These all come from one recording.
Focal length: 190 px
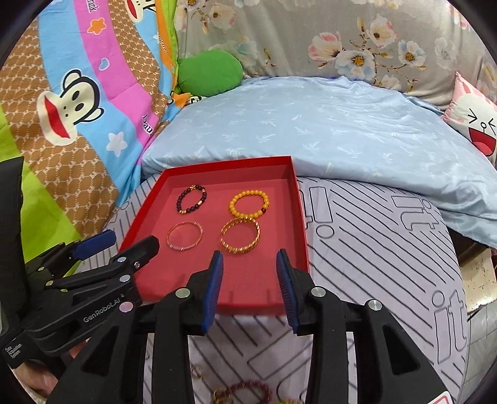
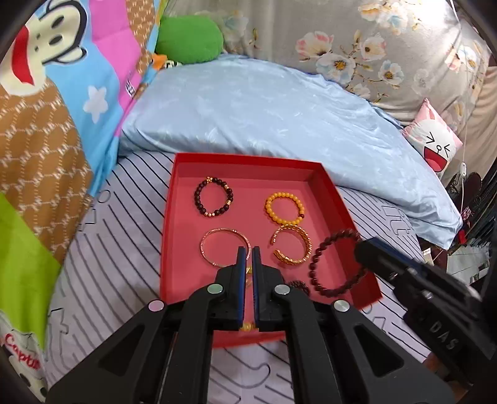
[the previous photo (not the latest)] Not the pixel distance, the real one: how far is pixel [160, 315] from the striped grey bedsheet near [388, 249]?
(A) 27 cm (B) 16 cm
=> (A)
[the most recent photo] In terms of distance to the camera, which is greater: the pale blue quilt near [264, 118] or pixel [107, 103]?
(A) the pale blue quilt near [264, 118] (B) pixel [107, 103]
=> (A)
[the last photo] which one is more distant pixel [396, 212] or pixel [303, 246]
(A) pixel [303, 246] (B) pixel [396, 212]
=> (B)
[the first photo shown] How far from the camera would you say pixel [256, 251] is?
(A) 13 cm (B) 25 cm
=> (B)
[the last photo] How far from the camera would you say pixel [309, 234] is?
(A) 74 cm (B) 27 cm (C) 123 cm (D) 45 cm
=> (B)
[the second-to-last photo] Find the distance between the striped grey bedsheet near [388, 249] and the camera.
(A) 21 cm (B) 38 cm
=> (A)
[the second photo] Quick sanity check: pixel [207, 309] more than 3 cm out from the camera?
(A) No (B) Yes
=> (B)
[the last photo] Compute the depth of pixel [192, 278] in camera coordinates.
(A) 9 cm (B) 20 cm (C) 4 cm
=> (B)
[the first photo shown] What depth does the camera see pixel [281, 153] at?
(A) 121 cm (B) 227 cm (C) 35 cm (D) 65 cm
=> (C)
